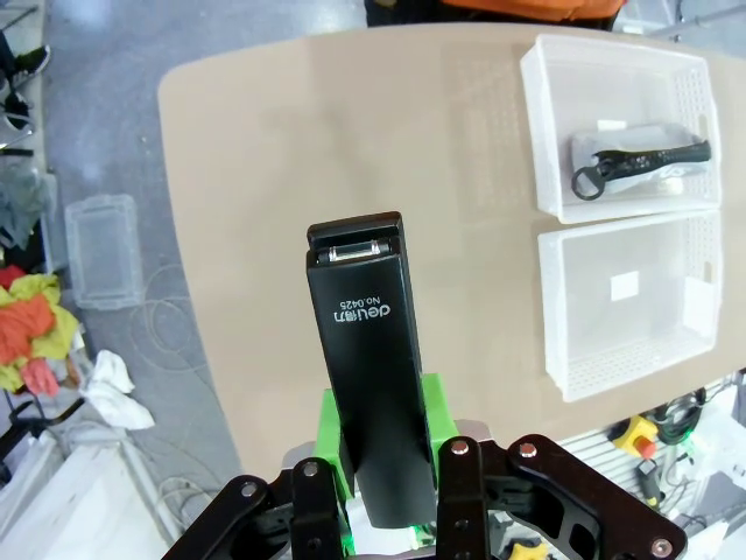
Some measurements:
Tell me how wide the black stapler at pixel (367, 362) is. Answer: Best guess: 1.0in.
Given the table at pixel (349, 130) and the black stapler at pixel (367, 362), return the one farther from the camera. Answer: The table, by depth.
